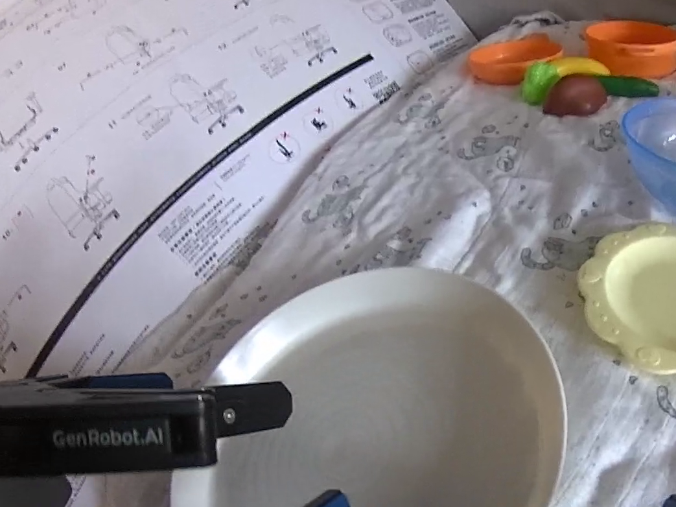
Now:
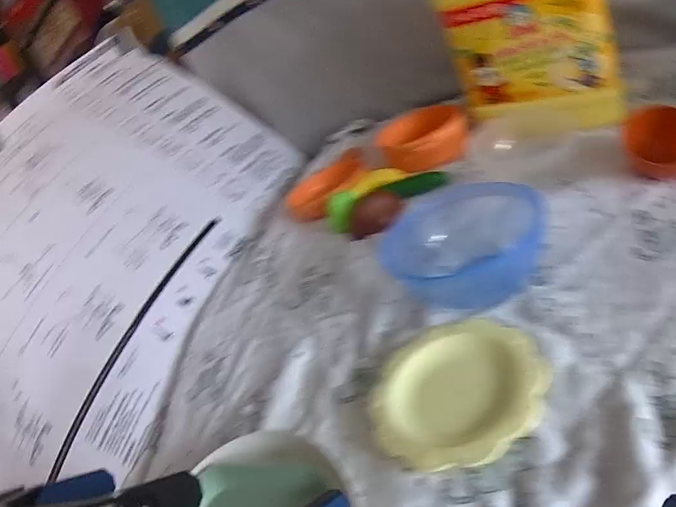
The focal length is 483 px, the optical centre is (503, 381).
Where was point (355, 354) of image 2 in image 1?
[549, 222]
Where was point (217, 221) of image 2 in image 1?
[372, 58]
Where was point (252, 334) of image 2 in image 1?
[406, 171]
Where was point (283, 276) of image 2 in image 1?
[452, 126]
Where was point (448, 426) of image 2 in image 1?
[669, 330]
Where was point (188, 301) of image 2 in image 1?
[320, 125]
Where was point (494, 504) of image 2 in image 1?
out of view
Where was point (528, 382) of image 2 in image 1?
out of view
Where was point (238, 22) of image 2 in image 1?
out of view
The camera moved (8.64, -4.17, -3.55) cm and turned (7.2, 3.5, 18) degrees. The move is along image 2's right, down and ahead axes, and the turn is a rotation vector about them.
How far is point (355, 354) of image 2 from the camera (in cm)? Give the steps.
In image 1: (549, 222)
Lens distortion: too large to triangulate
Depth: about 31.5 cm
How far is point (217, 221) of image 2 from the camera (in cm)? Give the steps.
In image 1: (372, 58)
Lens distortion: too large to triangulate
Depth: about 50.8 cm
